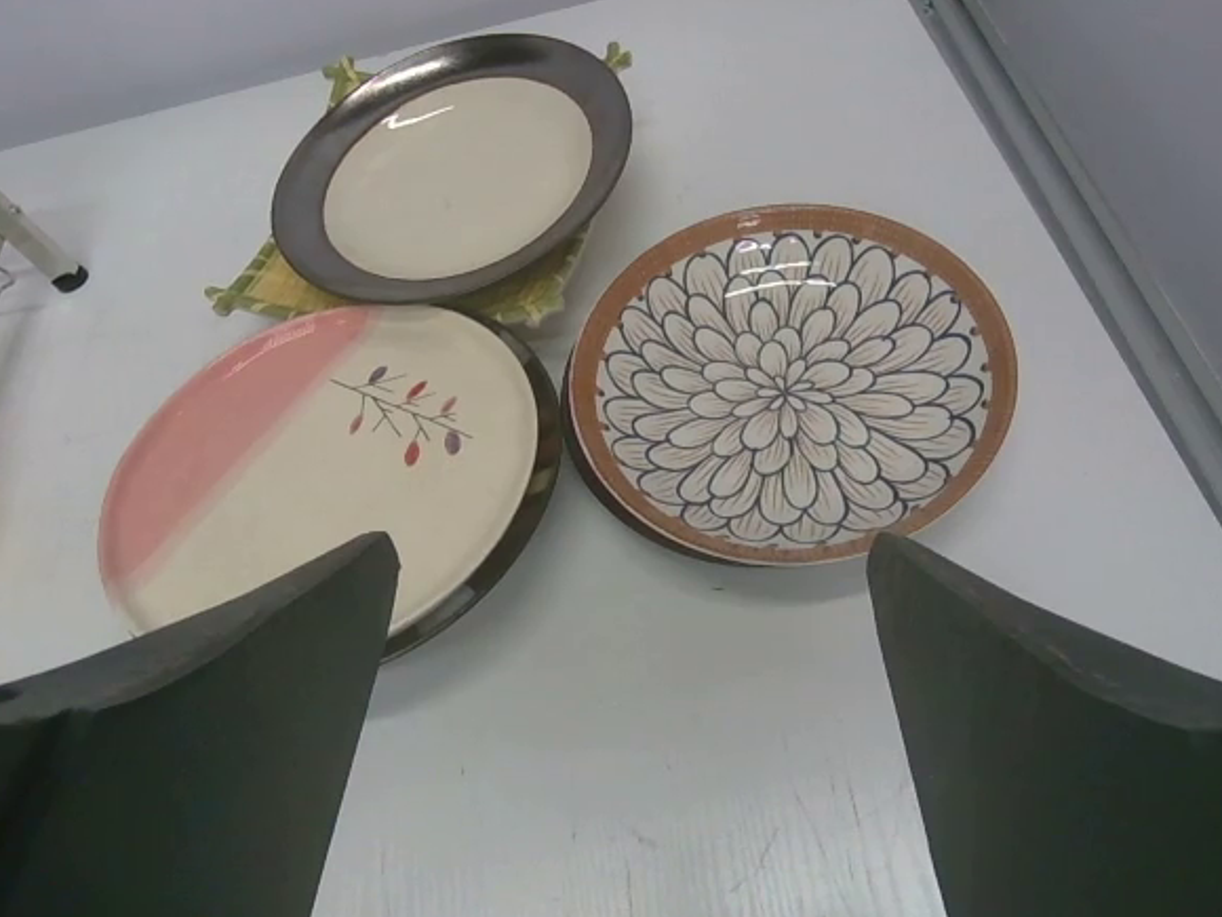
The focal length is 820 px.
1. distance camera the cream plate at pixel (791, 378)
[A] 405 millimeters
[B] 268 millimeters
A
2. The cream plate at pixel (791, 378) width?
[A] 102 millimeters
[B] 199 millimeters
B
